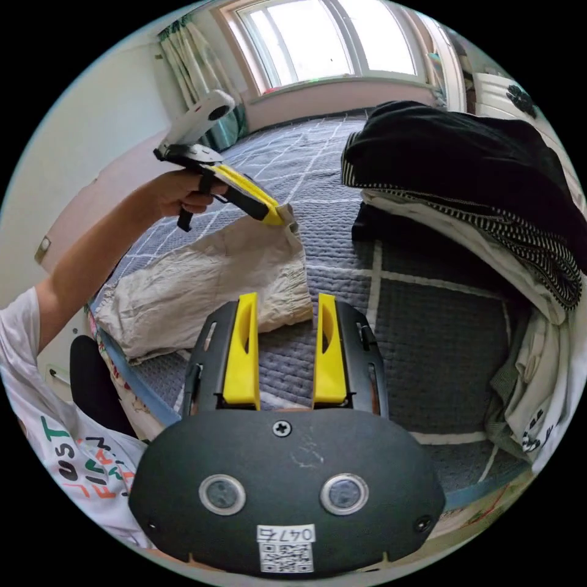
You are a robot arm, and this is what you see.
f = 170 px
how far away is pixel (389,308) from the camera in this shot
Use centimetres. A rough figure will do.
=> The camera is 17 centimetres from pixel (389,308).
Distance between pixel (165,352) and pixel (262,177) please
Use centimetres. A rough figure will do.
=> 53 centimetres
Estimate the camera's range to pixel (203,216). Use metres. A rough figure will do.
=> Pixel (203,216) sits about 0.41 metres away.
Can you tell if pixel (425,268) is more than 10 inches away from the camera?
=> No
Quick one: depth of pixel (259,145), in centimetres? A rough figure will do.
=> About 79 centimetres.
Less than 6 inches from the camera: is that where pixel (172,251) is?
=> No
